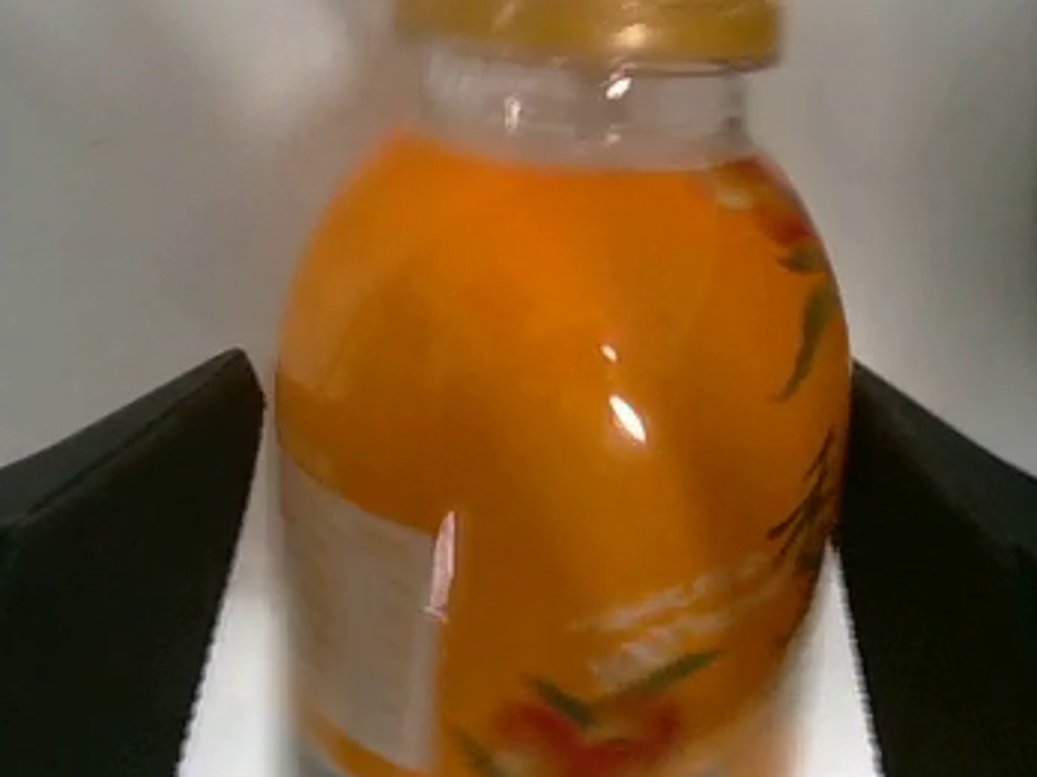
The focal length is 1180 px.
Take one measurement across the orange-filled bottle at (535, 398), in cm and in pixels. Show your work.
Real size ≈ 5.5 cm
Opposite edges: (276, 398), (847, 398)
Size in pixels = 847 − 276 = 571 px
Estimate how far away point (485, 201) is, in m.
0.103
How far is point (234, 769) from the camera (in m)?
0.198
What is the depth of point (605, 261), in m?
0.101
